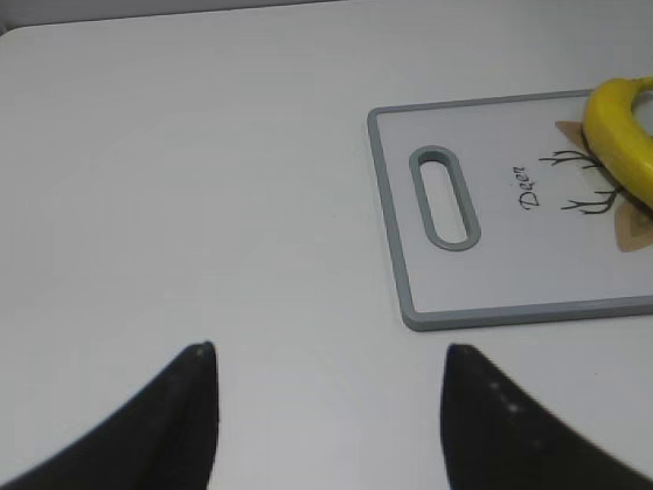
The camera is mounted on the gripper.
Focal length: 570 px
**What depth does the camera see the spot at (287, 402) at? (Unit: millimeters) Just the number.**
355

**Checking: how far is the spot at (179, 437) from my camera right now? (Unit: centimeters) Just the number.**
9.1

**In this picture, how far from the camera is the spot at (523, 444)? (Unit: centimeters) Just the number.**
8.2

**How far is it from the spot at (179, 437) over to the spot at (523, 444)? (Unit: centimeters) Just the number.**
5.2

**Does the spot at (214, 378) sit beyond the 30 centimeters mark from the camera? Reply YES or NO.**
NO.

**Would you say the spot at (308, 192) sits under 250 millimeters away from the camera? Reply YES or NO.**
NO.

